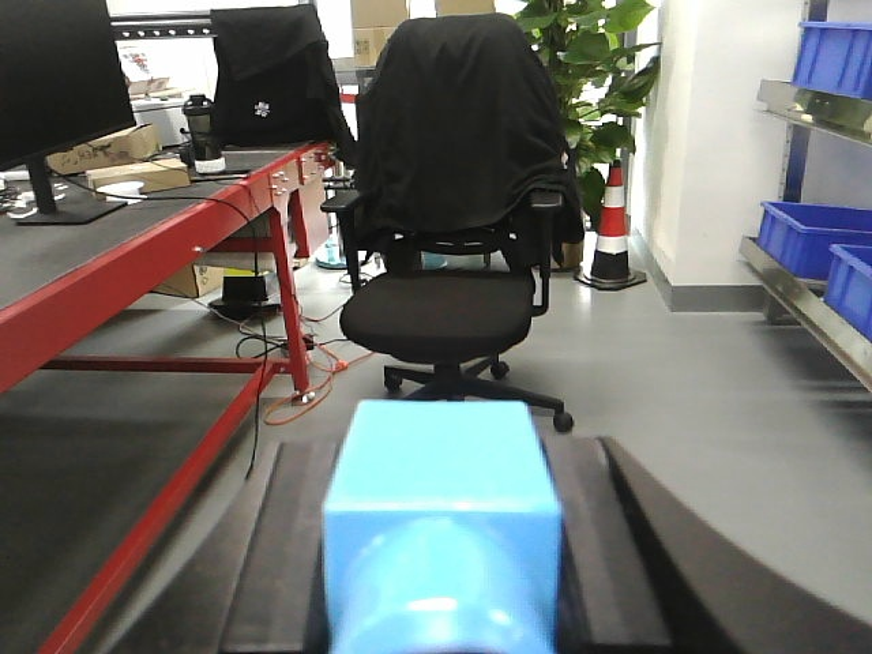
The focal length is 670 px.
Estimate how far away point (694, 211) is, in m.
2.445
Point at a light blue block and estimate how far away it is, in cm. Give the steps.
Pixel: (443, 497)
Opposite edges: (322, 526), (564, 526)
Size in pixels = 564 - 322 = 242 px
Actual size ≈ 2.9 cm
Distance from the camera = focal length × actual size / size in pixels = 670 × 2.9 / 242 = 8.0 cm
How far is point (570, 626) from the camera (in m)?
0.079
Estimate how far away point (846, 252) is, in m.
1.744
